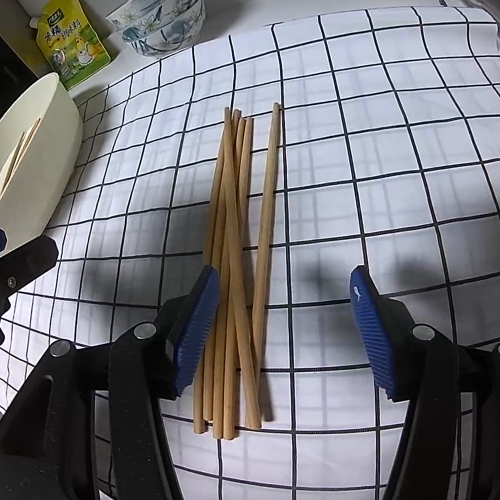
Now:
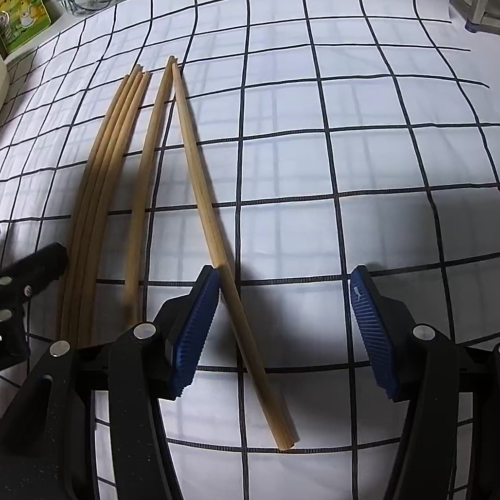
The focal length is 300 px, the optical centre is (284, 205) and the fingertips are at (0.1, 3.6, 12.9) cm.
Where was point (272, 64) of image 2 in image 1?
[363, 112]
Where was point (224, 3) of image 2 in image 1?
[305, 48]
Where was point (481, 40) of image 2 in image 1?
out of view
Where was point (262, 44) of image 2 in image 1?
[349, 90]
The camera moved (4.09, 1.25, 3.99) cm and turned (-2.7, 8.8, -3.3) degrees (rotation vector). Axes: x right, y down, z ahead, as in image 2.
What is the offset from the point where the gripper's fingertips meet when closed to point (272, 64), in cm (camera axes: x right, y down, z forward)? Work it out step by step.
Match in image 1: (363, 112)
Lens distortion: too large to triangulate
Depth ≈ 18.3 cm
Right of the camera ≈ -0.8 cm
Down from the camera ≈ -9.3 cm
Offset = (right, down, depth) - fingertips = (-0.8, -9.3, 18.3) - (0.1, 3.6, 12.9) = (-0.9, -12.9, 5.4) cm
Between the fingers? no
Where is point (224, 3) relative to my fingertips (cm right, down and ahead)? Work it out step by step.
Match in image 1: (305, 48)
Lens distortion: too large to triangulate
Depth ≈ 21.3 cm
Right of the camera ≈ -5.2 cm
Down from the camera ≈ -17.5 cm
Offset = (right, down, depth) - fingertips = (-5.2, -17.5, 21.3) - (0.1, 3.6, 12.9) = (-5.3, -21.1, 8.4) cm
Between the fingers? no
